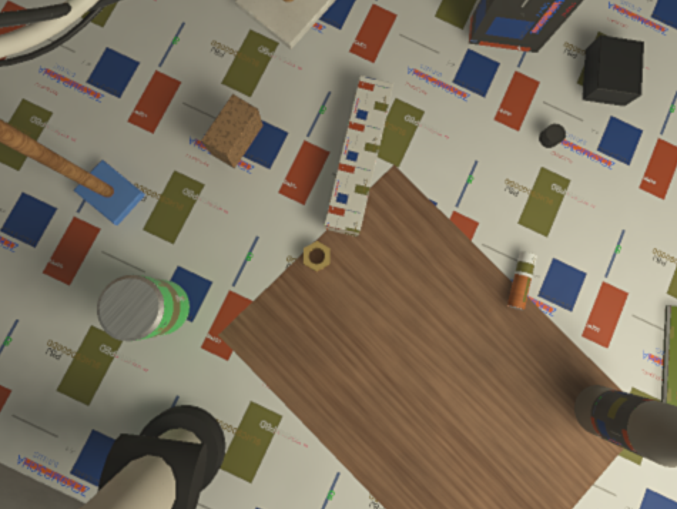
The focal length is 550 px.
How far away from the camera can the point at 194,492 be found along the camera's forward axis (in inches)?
20.94

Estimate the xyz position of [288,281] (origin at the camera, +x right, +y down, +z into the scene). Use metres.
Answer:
(-0.062, 0.033, 0.682)

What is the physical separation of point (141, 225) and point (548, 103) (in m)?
0.551

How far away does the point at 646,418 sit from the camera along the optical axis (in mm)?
546

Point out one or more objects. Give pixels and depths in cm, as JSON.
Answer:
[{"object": "cap", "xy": [552, 136], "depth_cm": 69.2}, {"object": "battery", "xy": [522, 280], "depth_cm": 67.5}]

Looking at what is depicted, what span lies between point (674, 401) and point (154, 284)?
63.1cm

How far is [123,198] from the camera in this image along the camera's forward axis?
668 millimetres

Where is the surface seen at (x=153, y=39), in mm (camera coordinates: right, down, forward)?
(-241, -280, 704)

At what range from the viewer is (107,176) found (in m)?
0.669

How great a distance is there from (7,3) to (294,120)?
399 millimetres

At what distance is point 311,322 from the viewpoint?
679 mm

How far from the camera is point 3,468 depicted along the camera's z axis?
94.3 cm

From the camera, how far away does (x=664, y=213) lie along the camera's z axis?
2.341 feet

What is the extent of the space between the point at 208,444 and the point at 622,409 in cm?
45.2

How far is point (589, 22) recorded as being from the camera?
73.5cm
